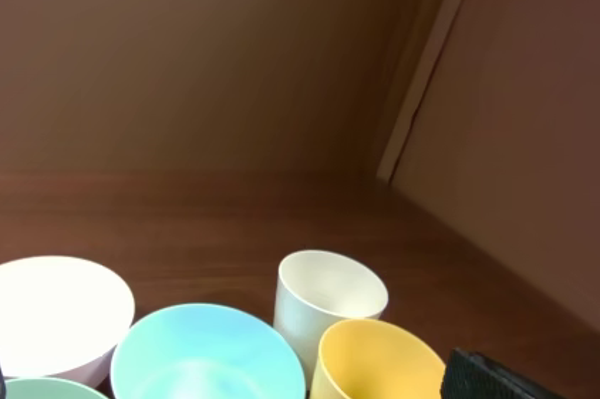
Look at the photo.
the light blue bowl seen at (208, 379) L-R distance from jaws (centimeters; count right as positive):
-2.0
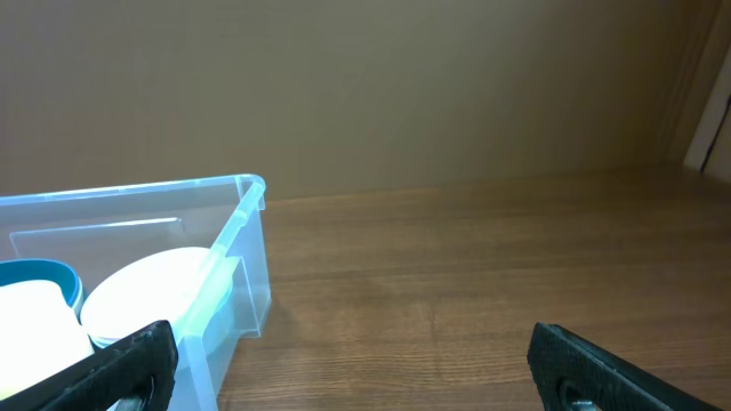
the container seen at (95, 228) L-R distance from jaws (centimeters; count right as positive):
-28.5
